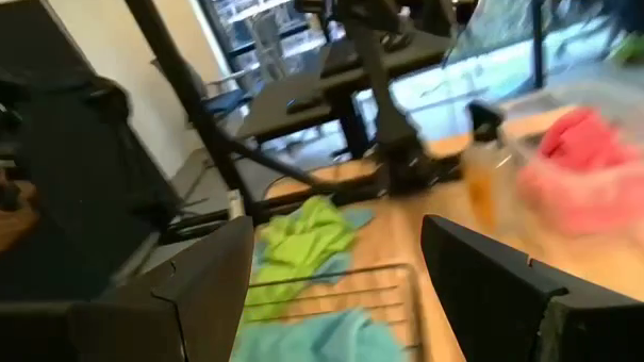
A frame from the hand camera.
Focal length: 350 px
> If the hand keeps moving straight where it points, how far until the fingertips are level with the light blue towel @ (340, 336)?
~0.230 m
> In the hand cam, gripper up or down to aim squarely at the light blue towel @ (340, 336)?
down
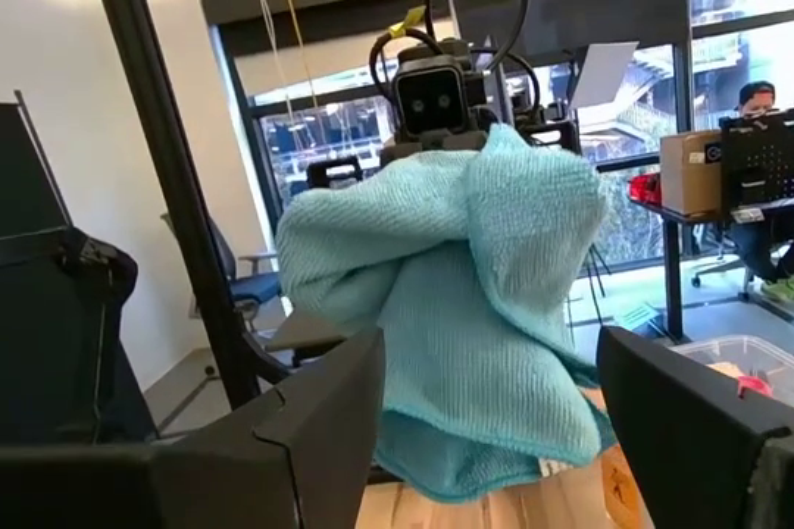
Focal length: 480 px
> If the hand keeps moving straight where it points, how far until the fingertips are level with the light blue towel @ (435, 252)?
~0.074 m
